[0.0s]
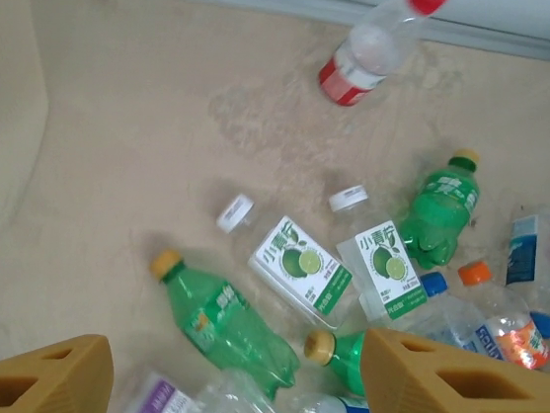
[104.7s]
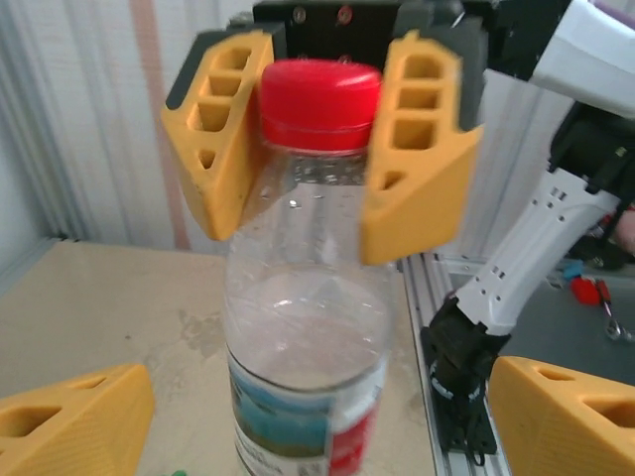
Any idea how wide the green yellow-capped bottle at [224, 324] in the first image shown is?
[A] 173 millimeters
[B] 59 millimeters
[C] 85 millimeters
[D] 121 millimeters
[B] 59 millimeters
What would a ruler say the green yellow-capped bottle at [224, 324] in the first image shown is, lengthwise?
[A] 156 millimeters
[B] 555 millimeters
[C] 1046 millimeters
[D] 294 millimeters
[A] 156 millimeters
